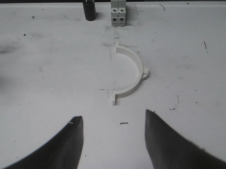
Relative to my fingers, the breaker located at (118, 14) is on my right.
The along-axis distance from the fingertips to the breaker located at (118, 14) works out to 35.0 cm.
